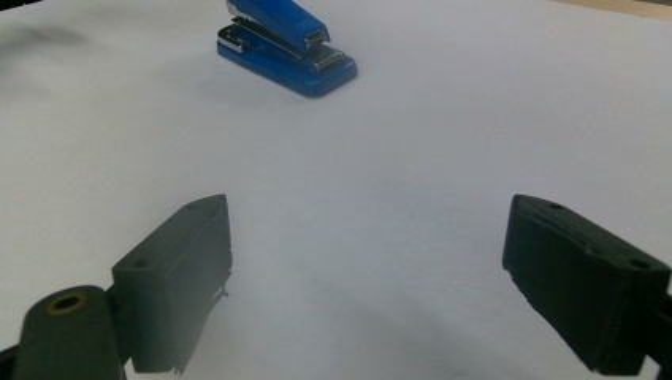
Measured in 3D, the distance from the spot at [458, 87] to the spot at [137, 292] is two hundred thirty-two millimetres.
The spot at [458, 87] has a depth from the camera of two hundred thirty-nine millimetres.
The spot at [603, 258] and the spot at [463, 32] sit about two hundred eighty-three millimetres from each other.
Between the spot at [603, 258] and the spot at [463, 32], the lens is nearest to the spot at [603, 258].
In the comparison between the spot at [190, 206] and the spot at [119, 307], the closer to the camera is the spot at [119, 307].
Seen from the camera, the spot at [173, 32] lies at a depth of three hundred forty-five millimetres.
